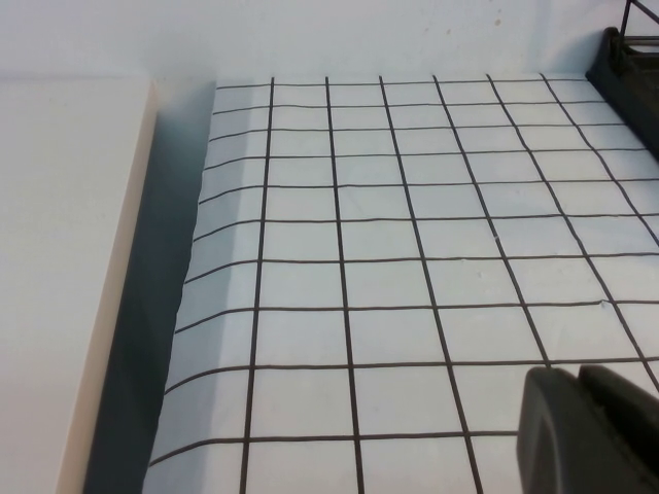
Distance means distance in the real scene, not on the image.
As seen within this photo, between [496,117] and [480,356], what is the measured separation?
0.934 ft

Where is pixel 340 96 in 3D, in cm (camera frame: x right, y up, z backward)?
(0.8, 14.7, -58.6)

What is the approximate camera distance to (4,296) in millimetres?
364

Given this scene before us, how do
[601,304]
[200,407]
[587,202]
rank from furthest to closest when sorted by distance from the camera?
1. [587,202]
2. [601,304]
3. [200,407]

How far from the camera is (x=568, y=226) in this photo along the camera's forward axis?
1.486 feet

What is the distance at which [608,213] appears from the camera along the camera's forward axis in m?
0.465

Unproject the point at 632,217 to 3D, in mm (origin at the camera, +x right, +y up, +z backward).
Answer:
(221, 26, -464)

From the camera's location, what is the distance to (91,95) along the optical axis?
0.557 meters

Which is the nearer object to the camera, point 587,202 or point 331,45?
point 587,202

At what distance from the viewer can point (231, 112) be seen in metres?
0.556

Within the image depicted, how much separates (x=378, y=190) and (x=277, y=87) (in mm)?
181

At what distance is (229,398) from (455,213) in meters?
0.220

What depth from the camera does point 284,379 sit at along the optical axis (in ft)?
1.120

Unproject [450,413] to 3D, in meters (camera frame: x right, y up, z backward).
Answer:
(0.062, -0.084, -0.331)

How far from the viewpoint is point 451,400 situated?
1.106 ft

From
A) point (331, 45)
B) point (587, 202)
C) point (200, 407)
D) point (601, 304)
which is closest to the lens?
point (200, 407)

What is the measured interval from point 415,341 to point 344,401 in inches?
2.37

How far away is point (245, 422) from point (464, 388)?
0.391 feet

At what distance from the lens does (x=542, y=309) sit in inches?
15.38

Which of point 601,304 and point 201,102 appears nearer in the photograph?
point 601,304

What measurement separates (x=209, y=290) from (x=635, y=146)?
0.383 metres

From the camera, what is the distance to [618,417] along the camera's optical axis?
0.294ft
